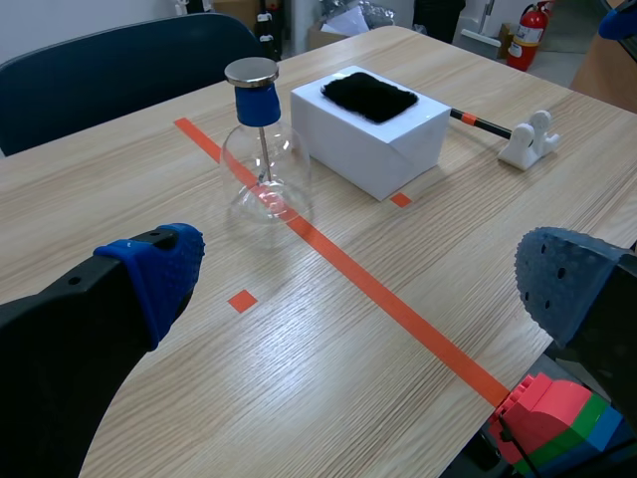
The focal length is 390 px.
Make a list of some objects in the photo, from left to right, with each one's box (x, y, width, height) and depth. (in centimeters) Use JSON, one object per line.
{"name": "dark blue chair", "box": [0, 13, 264, 142], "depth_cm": 55.1}
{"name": "glass jar", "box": [221, 58, 91, 165], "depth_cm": 37.2}
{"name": "white box", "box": [292, 66, 159, 134], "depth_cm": 41.4}
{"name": "cardboard box", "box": [308, 21, 40, 29], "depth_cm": 228.8}
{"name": "black stick", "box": [451, 109, 61, 30], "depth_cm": 52.5}
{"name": "white plastic holder", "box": [498, 111, 62, 60], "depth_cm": 46.4}
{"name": "cardboard box", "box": [498, 23, 20, 36], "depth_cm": 231.9}
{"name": "red fire extinguisher", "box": [507, 1, 45, 71], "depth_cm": 214.6}

